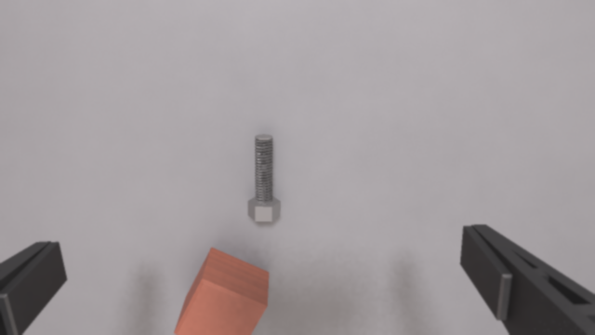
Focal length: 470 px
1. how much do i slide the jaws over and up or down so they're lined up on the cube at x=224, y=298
left by 2.0 centimetres; down by 5.1 centimetres
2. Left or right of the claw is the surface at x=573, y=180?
right
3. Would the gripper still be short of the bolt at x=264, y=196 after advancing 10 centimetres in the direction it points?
no
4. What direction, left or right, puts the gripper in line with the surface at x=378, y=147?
right
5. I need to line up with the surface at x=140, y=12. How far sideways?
left by 5.1 centimetres
